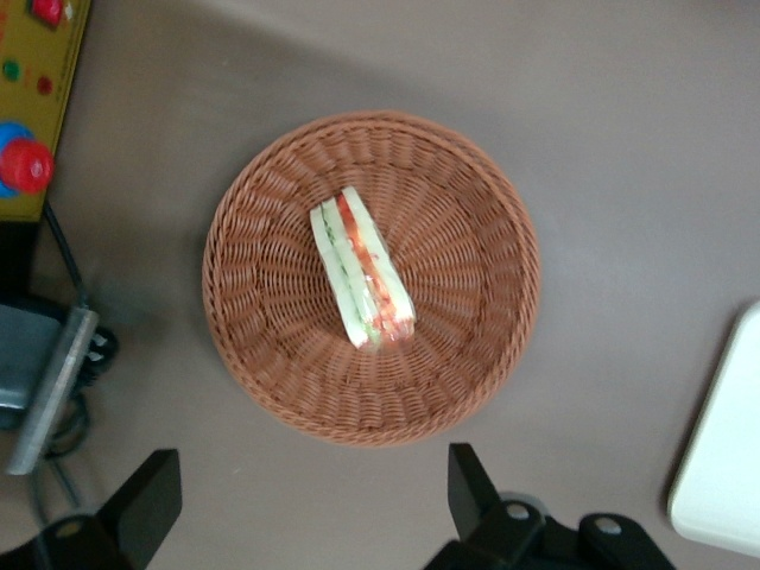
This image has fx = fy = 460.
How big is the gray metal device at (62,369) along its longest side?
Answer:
150 mm.
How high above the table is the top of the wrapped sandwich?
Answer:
127 mm.
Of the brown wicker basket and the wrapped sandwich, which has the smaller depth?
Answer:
The wrapped sandwich.
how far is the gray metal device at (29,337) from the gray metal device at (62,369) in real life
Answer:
39 mm.
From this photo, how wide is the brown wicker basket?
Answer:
292 mm.
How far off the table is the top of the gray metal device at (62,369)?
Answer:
78 mm.
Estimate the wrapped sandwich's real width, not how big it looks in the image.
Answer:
51 mm.
